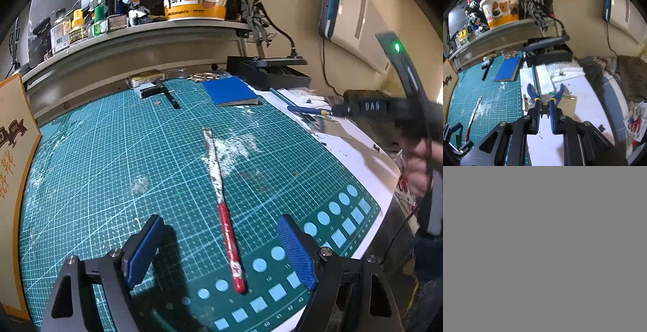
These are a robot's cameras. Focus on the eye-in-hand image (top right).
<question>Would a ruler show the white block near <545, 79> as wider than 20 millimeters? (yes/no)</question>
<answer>yes</answer>
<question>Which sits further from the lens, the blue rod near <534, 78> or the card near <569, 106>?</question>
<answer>The blue rod.</answer>
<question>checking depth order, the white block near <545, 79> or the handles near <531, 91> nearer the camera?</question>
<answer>Closer: the handles</answer>
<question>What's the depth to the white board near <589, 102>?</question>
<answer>Close to 16.1 centimeters.</answer>
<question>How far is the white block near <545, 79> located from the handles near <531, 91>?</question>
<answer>Roughly 5.7 centimeters in a straight line.</answer>
